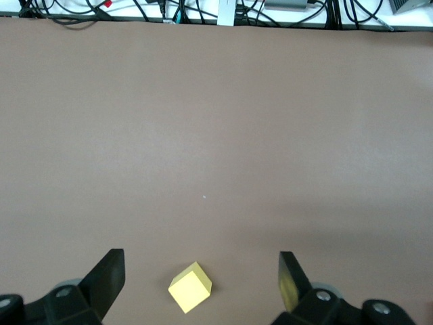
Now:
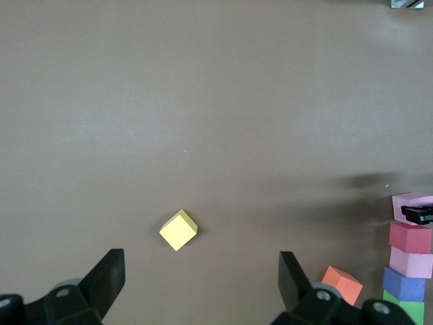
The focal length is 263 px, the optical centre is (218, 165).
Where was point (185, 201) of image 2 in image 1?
[199, 253]
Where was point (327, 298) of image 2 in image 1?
on the gripper
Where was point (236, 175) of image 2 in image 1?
[259, 228]
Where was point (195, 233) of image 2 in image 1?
[208, 294]
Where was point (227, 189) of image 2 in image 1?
[248, 243]
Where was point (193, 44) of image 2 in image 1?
[219, 83]
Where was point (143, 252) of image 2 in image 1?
[148, 307]
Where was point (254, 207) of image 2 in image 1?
[277, 266]
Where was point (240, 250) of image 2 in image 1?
[259, 316]
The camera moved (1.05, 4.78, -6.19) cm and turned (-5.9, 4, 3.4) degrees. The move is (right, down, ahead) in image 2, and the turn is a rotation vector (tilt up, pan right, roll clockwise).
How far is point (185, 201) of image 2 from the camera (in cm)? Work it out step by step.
Same point in image 1: (199, 253)
Lens distortion: small
Corrected for the turn = (199, 253) rotated by (5.9, -4, -3.4) degrees = (186, 226)
Parallax in y = 226 − 201 = 25 px
Pixels from centre = 226 − 165 = 61 px
Depth = (focal length × move down − pixels from centre × move ahead) / parallax = (263 × 4.78 − 61 × (-6.19)) / 25 = (1257.14 − (-377.59)) / 25 = 1634.73 / 25 = 65.4 cm
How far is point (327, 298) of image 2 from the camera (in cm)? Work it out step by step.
Same point in image 1: it moves with the camera, so can't triangulate
Depth ≈ 10.4 cm
